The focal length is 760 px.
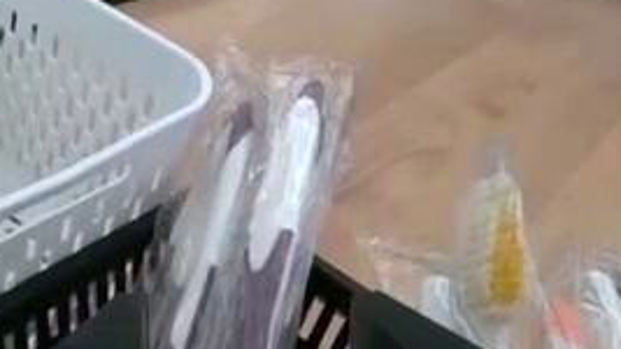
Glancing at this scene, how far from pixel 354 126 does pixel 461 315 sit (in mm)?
215

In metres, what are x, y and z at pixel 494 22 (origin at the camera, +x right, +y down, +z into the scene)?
(0.123, -0.105, 0.552)

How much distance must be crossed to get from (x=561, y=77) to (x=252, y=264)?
0.372m

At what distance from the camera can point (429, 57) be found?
47.4 centimetres

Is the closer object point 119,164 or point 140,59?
point 119,164

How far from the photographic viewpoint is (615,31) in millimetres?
590

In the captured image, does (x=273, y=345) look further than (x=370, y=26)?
No

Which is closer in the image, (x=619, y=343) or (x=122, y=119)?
(x=619, y=343)

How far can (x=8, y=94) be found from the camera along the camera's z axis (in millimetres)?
262

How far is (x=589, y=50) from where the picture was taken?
1.798 feet

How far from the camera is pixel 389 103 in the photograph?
0.414 m

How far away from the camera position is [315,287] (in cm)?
21.1

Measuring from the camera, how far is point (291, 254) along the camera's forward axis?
17.7cm

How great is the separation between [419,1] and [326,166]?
0.371 meters

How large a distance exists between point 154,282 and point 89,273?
0.020m

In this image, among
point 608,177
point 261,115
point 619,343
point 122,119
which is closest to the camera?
point 619,343

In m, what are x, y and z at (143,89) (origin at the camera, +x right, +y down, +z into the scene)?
(-0.052, -0.026, 0.229)

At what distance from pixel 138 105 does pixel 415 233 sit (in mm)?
143

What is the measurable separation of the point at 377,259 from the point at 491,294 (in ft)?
0.416

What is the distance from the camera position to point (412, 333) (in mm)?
93

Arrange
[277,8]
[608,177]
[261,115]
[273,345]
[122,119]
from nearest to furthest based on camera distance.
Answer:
[273,345] < [261,115] < [122,119] < [608,177] < [277,8]

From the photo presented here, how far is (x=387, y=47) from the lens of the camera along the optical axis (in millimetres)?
472

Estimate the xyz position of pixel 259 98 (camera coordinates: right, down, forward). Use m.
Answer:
(-0.016, -0.022, 0.222)
